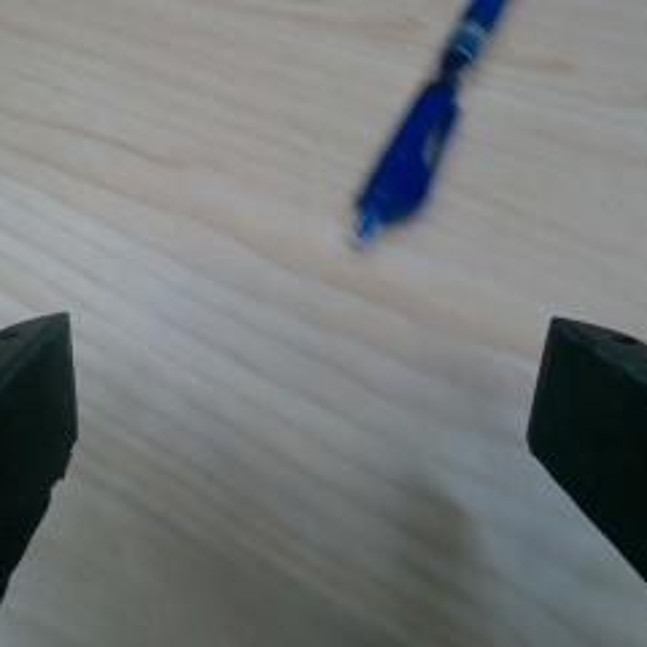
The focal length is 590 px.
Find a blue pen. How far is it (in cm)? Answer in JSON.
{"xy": [397, 184], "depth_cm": 14.8}
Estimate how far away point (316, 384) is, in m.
0.129
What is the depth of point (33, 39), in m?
0.194
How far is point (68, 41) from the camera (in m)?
0.192
